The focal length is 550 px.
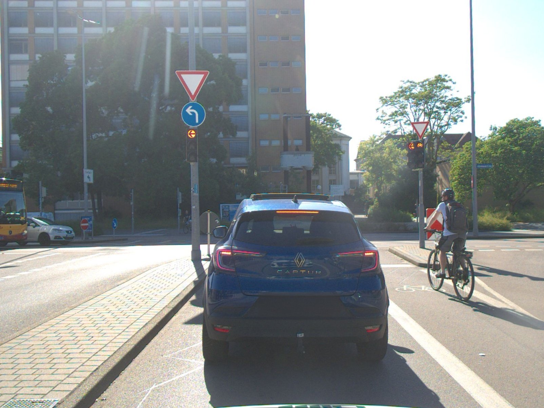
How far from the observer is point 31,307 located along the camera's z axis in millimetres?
8525

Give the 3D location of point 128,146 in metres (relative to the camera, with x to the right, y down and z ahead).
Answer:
(-13.35, -5.12, 51.60)

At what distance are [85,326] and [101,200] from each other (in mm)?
52271

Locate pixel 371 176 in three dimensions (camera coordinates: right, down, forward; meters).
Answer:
(14.43, -3.74, 79.12)

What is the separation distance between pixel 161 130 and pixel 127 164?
4.23m

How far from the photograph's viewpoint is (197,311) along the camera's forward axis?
7.76m

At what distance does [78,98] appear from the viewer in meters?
52.0

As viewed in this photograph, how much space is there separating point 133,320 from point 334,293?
294 centimetres

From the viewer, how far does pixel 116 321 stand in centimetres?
668

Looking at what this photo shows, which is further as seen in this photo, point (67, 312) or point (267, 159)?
point (267, 159)

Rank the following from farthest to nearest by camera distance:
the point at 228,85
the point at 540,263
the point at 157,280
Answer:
the point at 228,85 > the point at 540,263 > the point at 157,280

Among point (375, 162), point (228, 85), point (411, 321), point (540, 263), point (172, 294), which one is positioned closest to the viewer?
point (411, 321)

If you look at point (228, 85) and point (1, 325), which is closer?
point (1, 325)

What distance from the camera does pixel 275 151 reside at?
261 feet

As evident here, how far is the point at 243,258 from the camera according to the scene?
16.2 ft

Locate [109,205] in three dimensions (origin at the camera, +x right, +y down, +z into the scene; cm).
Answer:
(-1941, 20, 6666)

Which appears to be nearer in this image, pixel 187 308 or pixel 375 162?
pixel 187 308

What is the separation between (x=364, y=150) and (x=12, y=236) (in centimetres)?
6034

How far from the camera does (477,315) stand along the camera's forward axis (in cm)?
755

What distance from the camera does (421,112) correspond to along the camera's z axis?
7114 cm

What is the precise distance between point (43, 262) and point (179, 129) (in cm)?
3655

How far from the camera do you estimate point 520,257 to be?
14857mm

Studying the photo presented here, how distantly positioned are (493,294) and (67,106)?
47.5 m
